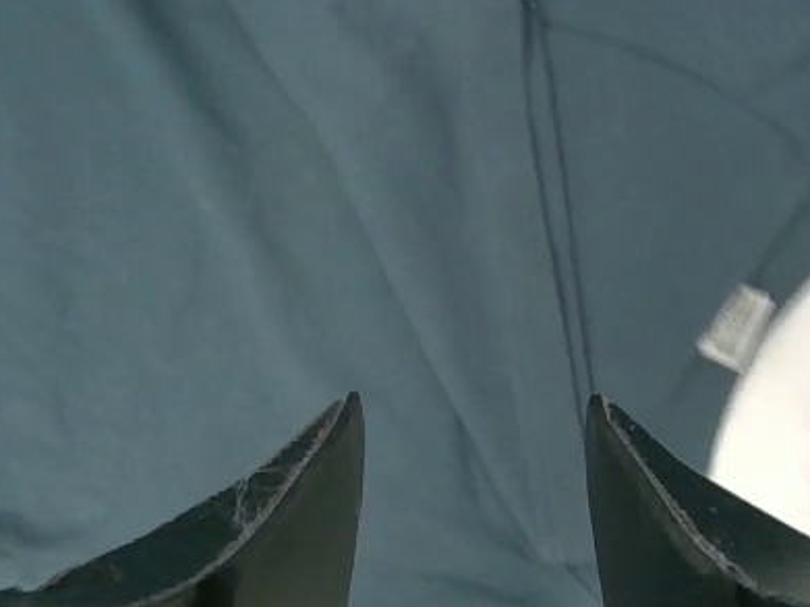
For the fingers to line up with the cloth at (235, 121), the hand should shift 83 mm left.
The distance separating the white label from the fingertips is 155 mm.
Measured along the approach axis, the fingertips are short of the cloth by 151 mm.
